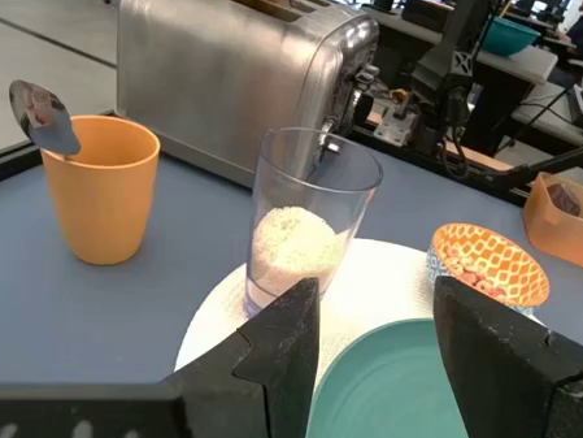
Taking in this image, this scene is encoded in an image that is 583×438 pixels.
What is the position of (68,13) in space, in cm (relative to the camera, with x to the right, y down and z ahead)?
(-189.4, -175.2, 381.6)

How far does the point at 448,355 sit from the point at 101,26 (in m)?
4.343

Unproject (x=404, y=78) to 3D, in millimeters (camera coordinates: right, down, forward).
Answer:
(272, -337, 994)

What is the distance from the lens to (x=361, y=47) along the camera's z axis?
0.479 m

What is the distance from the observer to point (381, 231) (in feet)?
1.662

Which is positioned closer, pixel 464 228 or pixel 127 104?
pixel 464 228

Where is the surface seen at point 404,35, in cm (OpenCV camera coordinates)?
(26.1, -42.3, 95.4)

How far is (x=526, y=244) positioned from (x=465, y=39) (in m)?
0.310

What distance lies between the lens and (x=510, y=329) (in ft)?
0.232

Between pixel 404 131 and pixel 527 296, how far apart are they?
1.308ft

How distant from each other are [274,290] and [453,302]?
0.767 feet

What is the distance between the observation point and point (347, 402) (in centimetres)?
28.6

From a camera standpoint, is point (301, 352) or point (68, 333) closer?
point (301, 352)

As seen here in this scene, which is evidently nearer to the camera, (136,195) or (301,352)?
(301,352)

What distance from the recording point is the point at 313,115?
1.390 ft

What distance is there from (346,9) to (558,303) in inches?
17.36

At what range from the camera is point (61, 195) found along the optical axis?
32.0 centimetres

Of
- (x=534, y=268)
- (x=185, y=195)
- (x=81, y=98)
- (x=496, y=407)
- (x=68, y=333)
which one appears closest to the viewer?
(x=496, y=407)

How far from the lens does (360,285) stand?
41.3cm

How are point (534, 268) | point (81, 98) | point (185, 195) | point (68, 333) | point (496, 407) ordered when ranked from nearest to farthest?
point (496, 407) < point (68, 333) < point (534, 268) < point (185, 195) < point (81, 98)

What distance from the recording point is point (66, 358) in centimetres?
29.6

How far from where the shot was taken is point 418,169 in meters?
0.678

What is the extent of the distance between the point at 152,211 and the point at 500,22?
0.953 meters
